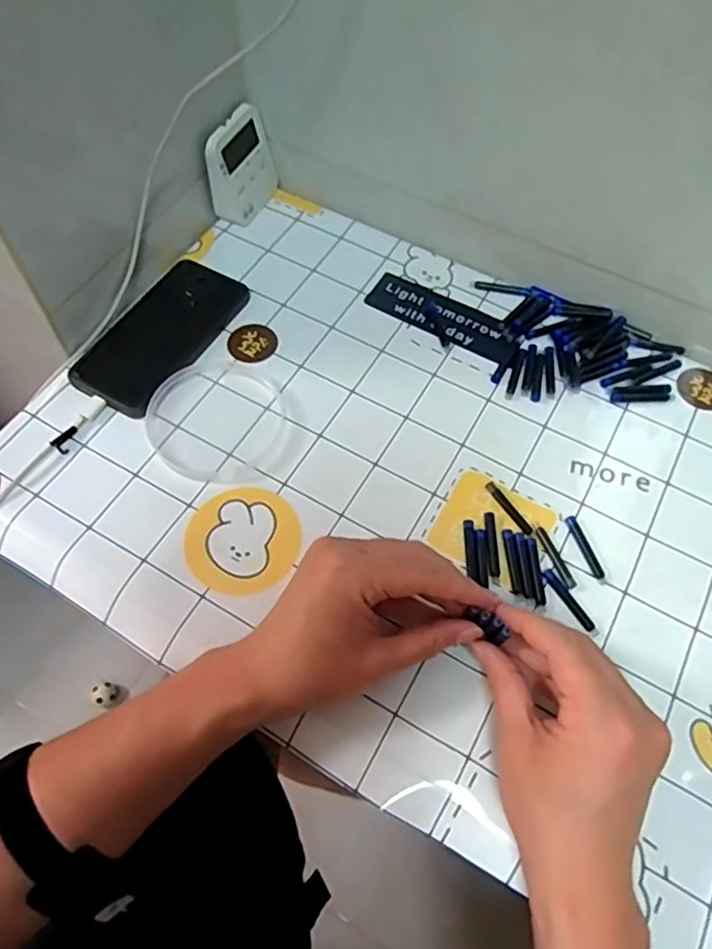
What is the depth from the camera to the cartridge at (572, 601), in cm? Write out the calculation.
Opposite edges: (545, 570), (595, 632)
True size parallel to the image plane ≈ 5.3 cm
Apparent size = √((595 − 545)² + (632 − 570)²) = 80 px
Focal length ≈ 640 px
Depth = focal length × true size ÷ apparent size = 640 × 5.3 ÷ 80 = 42.4 cm
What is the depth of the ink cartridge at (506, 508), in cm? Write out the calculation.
Opposite edges: (487, 482), (531, 534)
True size parallel to the image plane ≈ 4.9 cm
Apparent size = √((531 − 487)² + (534 − 482)²) = 68 px
Depth = focal length × true size ÷ apparent size = 640 × 4.9 ÷ 68 = 46.1 cm
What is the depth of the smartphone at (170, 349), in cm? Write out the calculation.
Opposite edges: (218, 272), (101, 399)
True size parallel to the image plane ≈ 13.9 cm
Apparent size = √((218 − 101)² + (399 − 272)²) = 173 px
Depth = focal length × true size ÷ apparent size = 640 × 13.9 ÷ 173 = 51.4 cm
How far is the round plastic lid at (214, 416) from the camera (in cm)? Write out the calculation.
Opposite edges: (144, 419), (285, 419)
True size parallel to the image plane ≈ 10.6 cm
Apparent size = 285 − 144 = 141 px
Depth = focal length × true size ÷ apparent size = 640 × 10.6 ÷ 141 = 48.1 cm
